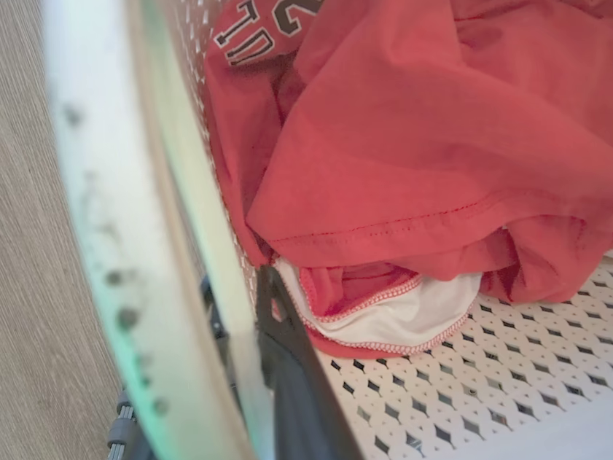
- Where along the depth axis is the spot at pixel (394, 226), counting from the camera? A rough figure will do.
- 15 cm
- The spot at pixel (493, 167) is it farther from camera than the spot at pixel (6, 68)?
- No
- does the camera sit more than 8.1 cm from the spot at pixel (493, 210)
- Yes
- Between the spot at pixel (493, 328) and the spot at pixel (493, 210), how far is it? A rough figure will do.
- 7 cm
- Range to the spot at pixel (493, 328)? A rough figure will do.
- 19 cm
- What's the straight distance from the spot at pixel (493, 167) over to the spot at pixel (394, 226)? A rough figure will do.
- 4 cm
